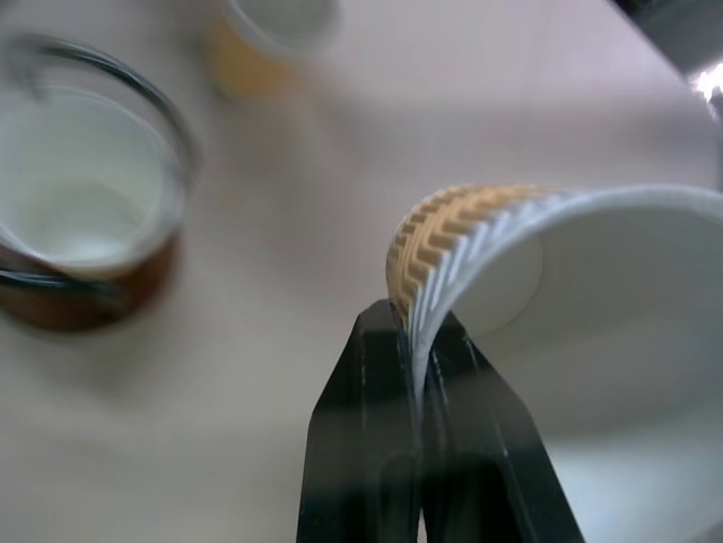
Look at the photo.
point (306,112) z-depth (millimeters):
360
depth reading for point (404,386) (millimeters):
63
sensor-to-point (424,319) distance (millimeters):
69
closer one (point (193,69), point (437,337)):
point (437,337)
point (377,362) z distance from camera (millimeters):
66
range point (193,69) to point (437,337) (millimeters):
318
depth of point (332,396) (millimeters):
64
